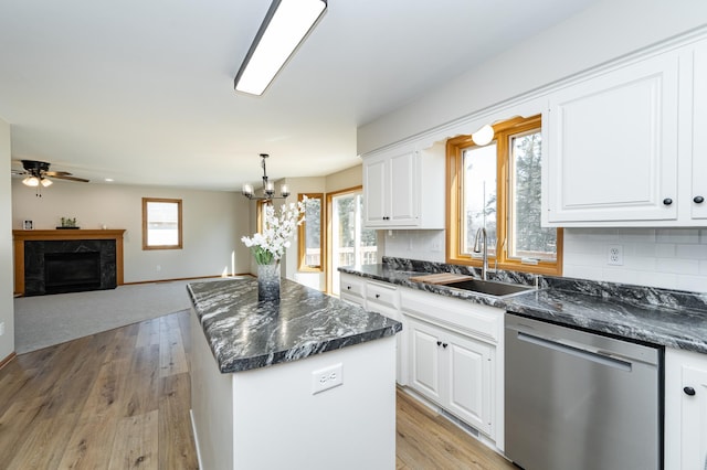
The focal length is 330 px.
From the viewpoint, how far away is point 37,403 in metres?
2.55

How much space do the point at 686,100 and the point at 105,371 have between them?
460 centimetres

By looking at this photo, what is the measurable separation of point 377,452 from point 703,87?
203 cm

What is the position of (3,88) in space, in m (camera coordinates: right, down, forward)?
(-2.72, -1.14, 2.53)

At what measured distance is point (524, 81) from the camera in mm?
1993

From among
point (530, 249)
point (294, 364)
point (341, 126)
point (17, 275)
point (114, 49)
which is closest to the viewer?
point (294, 364)

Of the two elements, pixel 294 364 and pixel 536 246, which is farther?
pixel 536 246

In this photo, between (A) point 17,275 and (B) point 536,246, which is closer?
(B) point 536,246

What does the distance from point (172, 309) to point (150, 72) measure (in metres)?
4.28

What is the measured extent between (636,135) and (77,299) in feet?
27.0

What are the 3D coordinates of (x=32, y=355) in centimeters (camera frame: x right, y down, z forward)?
(-344, 130, 348)

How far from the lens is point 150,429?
7.33 feet

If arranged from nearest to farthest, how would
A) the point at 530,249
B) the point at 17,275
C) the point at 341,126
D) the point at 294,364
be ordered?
the point at 294,364 < the point at 530,249 < the point at 341,126 < the point at 17,275

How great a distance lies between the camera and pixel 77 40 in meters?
1.90

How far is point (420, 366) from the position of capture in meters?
2.41

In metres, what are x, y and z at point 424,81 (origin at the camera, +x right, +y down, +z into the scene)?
(0.55, -1.18, 2.49)

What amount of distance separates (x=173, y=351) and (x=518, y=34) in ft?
14.0

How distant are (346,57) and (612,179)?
1699 mm

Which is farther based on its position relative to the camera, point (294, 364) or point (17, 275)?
point (17, 275)

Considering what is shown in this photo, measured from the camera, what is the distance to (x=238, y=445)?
102 cm

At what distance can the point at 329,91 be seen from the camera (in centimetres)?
266

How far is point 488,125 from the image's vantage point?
7.36 feet

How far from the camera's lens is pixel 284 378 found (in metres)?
1.09
